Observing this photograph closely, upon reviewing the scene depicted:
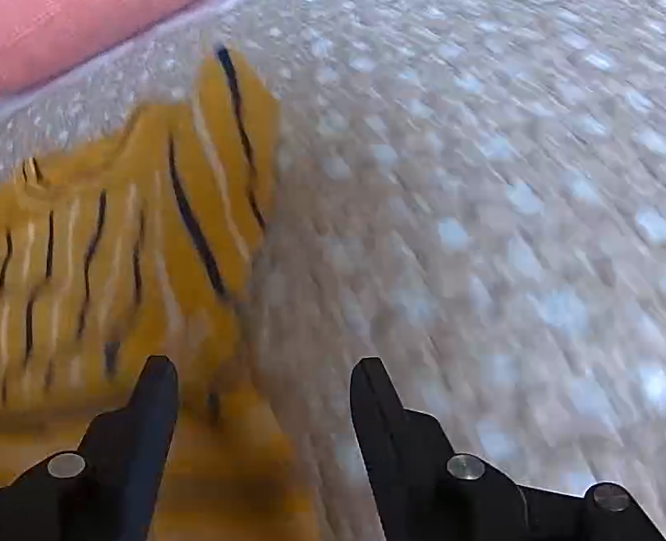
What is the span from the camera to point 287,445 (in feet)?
0.546

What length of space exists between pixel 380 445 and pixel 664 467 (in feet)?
0.320

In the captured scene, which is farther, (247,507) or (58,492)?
(247,507)

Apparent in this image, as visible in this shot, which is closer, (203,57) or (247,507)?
(247,507)

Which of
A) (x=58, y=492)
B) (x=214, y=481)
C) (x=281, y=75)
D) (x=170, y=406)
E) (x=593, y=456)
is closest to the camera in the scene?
(x=58, y=492)

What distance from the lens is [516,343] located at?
16.1cm

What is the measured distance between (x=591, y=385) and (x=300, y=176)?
167mm

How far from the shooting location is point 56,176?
32.6cm

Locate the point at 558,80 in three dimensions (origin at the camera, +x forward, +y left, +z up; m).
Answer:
(0.223, -0.114, 0.090)

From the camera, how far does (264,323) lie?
0.202 metres

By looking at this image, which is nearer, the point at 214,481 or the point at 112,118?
the point at 214,481

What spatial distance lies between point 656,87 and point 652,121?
0.025m

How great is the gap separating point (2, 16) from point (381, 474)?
0.596 meters

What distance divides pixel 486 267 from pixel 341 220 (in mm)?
70

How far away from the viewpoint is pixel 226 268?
0.226 metres

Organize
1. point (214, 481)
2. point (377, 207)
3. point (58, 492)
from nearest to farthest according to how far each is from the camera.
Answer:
point (58, 492) → point (214, 481) → point (377, 207)

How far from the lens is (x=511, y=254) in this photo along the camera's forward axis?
0.596 ft

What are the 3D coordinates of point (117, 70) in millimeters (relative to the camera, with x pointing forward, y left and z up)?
(446, 211, 199)

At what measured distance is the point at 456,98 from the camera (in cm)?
24.6

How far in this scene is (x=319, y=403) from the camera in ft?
0.569

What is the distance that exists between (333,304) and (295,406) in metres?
0.044

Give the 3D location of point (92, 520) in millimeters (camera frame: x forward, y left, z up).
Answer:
(67, 36, -40)

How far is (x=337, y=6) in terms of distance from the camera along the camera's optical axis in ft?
1.187
